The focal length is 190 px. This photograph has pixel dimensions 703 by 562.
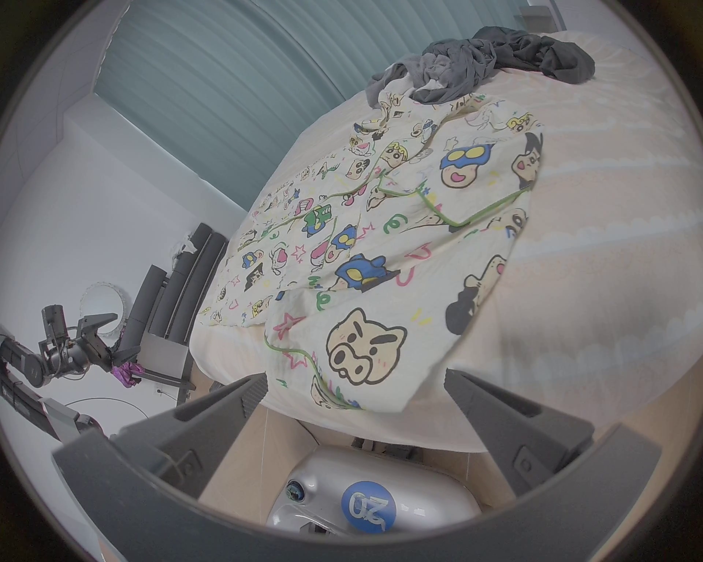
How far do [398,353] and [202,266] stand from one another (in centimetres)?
213.3

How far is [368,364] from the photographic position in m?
0.106

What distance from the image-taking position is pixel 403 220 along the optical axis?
0.153 metres

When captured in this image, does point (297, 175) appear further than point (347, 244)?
Yes

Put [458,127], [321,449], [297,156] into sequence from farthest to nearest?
[297,156] > [321,449] > [458,127]

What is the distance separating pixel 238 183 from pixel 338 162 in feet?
6.726

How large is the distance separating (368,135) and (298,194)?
0.625 feet

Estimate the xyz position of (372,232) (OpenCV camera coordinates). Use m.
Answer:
(0.020, -0.046, 0.173)

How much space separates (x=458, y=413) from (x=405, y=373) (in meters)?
0.044

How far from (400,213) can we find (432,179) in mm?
40

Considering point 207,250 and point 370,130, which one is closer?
point 370,130

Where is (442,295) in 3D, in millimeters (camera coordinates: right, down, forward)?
(55, 9, 107)

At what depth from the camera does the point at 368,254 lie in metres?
0.157

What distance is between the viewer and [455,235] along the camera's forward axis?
122 mm

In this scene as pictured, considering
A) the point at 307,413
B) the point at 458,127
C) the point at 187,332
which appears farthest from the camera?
the point at 187,332

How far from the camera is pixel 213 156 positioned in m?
1.432

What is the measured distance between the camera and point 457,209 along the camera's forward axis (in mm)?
120

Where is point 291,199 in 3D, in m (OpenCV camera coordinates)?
(-0.130, -0.175, 0.380)

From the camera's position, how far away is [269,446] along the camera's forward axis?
0.630 metres

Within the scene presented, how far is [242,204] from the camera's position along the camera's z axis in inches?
79.86

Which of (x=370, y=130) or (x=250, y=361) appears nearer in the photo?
(x=250, y=361)

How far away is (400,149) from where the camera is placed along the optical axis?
221 millimetres

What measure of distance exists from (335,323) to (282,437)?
0.840 metres
